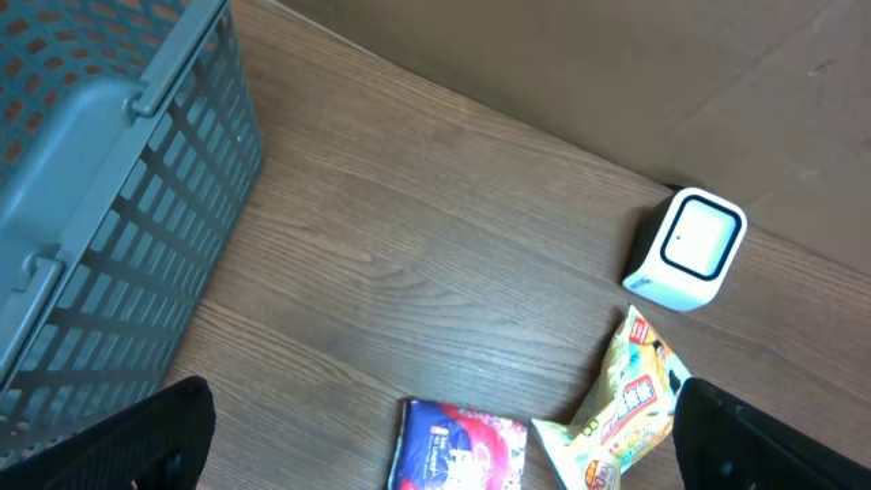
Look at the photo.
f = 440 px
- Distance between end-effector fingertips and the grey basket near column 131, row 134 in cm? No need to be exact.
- approximately 26 cm
